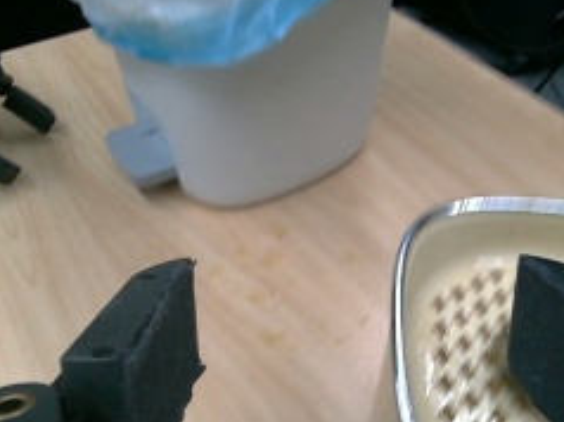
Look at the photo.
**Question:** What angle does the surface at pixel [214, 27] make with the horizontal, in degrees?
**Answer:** 83°

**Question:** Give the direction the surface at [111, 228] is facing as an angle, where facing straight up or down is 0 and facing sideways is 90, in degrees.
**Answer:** 0°

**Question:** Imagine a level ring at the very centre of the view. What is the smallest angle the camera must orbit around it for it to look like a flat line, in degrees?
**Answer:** 47°

